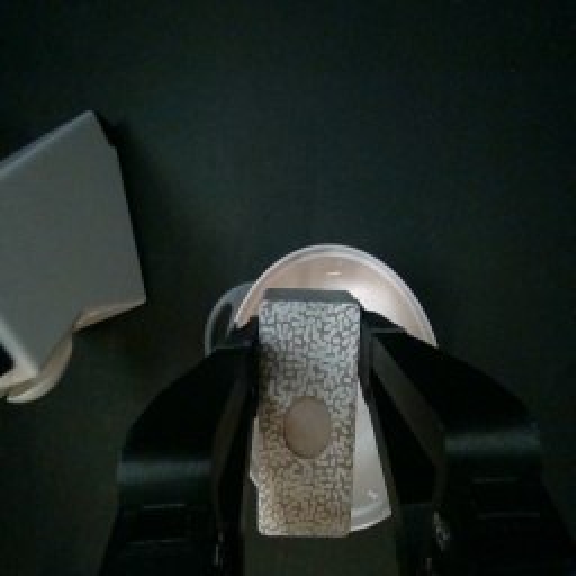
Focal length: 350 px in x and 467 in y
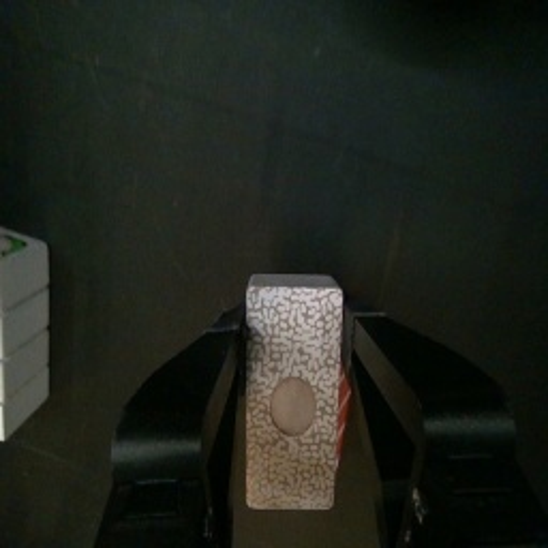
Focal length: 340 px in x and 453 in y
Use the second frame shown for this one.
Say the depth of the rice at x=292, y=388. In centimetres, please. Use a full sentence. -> Along the camera's viewing axis, the rice at x=292, y=388 is 12.6 centimetres out.
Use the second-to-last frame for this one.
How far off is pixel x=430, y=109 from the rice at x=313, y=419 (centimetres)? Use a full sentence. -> As the crow flies, the rice at x=313, y=419 to pixel x=430, y=109 is 16.8 centimetres.
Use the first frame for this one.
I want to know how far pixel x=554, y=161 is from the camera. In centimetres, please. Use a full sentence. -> The estimated depth of pixel x=554, y=161 from the camera is 20.1 centimetres.
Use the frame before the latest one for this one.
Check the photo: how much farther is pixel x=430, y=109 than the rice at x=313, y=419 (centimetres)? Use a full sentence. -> The additional distance from the camera to pixel x=430, y=109, beyond the rice at x=313, y=419, is 8.9 centimetres.
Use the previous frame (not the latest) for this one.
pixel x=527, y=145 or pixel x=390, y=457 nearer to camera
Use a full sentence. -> Out of pixel x=527, y=145 and pixel x=390, y=457, closest to the camera is pixel x=390, y=457.
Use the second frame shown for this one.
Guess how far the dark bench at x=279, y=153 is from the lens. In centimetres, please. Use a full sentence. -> Looking through the camera, the dark bench at x=279, y=153 is about 17.1 centimetres away.
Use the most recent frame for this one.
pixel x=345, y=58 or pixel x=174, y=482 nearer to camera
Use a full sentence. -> Looking at pixel x=345, y=58 and pixel x=174, y=482, the camera sits closer to pixel x=174, y=482.
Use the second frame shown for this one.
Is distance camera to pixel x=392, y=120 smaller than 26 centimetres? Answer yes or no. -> Yes.
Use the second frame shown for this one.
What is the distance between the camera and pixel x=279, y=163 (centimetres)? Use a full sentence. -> The picture puts pixel x=279, y=163 at a depth of 17.2 centimetres.
